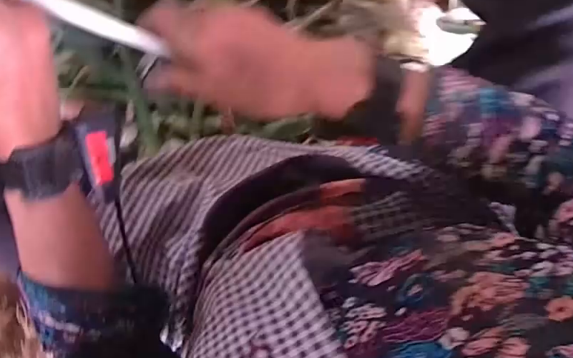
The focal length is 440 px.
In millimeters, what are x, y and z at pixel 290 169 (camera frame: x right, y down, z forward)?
(4, -9, 435)

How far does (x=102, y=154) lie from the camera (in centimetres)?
28.9

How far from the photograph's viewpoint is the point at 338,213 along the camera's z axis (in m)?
0.344

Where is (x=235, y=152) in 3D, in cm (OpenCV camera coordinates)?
(-6.2, -3.1, 53.8)

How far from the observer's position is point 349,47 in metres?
0.268

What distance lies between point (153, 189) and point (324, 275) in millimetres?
237

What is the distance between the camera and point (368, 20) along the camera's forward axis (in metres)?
0.582

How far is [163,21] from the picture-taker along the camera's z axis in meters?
0.292

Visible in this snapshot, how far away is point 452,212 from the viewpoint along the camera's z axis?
34.2 cm

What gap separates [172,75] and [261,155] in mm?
251

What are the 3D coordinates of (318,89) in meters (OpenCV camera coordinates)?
(0.019, -0.056, 0.270)

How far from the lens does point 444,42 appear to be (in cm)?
67.7

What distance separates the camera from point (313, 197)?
0.372 metres

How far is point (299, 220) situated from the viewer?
13.67 inches
